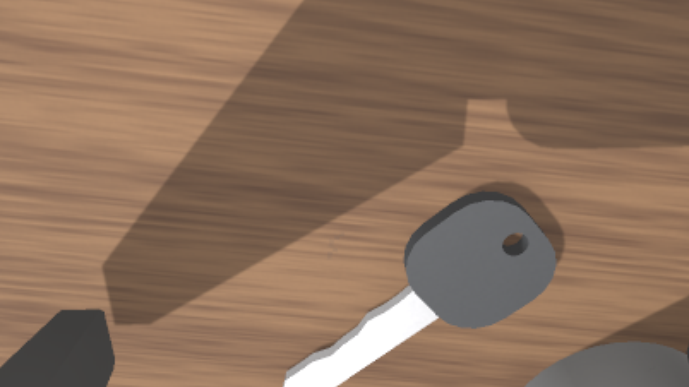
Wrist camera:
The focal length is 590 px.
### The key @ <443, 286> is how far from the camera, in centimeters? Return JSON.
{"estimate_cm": 9.3}

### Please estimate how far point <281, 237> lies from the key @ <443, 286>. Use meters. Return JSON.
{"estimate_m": 0.026}

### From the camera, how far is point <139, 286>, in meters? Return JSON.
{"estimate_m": 0.095}

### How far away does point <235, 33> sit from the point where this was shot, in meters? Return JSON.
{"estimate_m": 0.079}

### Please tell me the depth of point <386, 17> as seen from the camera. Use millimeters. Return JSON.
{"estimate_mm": 79}

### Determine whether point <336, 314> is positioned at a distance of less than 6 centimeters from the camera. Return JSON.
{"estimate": false}

